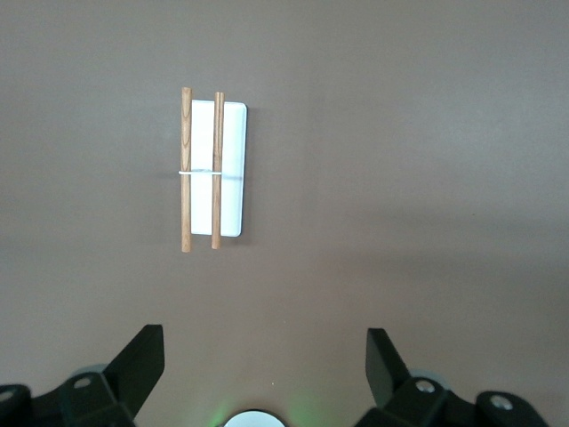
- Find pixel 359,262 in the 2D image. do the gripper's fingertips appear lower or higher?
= lower
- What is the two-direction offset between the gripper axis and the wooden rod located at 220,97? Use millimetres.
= left: 90 and up: 209
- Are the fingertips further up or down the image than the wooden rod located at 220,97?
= down
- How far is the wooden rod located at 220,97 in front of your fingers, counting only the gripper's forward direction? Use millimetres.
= 364
